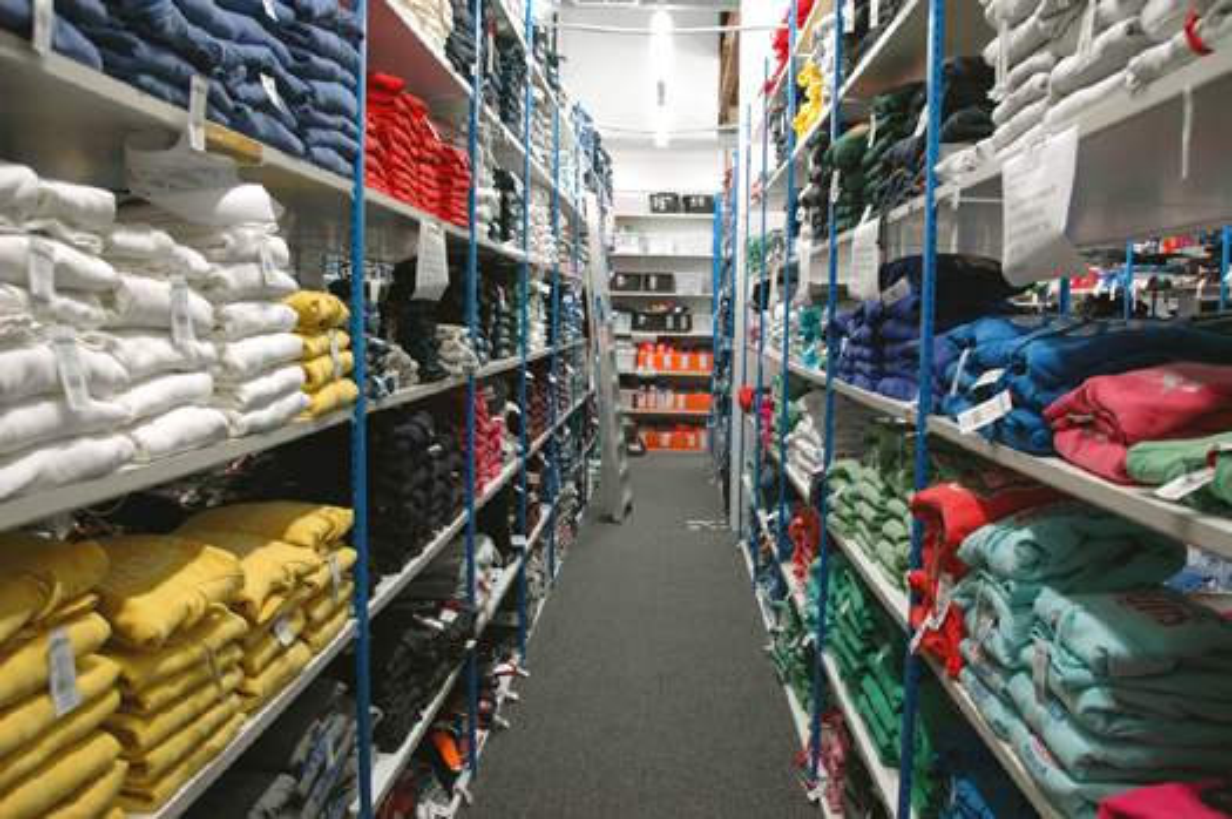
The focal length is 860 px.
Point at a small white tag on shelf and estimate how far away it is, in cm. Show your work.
Pixel: (69, 367)
Edge pixels: (59, 327), (80, 409)
Size in the image = √((80 - 59)² + (409 - 327)²) = 85 px
Actual size ≈ 10.0 cm
Distance from the camera = focal length × actual size / size in the image = 860 × 10.0 / 85 = 101.2 cm
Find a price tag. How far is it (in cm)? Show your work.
Pixel: (64, 674)
Edge pixels: (59, 630), (66, 712)
Size in the image = √((66 - 59)² + (712 - 630)²) = 82 px
Actual size ≈ 9.8 cm
Distance from the camera = focal length × actual size / size in the image = 860 × 9.8 / 82 = 102.8 cm
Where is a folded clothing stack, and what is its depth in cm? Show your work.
Pixel: (170, 658)
Edge pixels: (160, 806), (172, 538)
Size in the image = √((172 - 160)² + (806 - 538)²) = 268 px
Actual size ≈ 37.6 cm
Distance from the camera = focal length × actual size / size in the image = 860 × 37.6 / 268 = 120.7 cm
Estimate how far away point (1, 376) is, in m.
0.922
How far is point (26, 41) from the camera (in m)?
0.917
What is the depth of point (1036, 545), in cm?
129.9
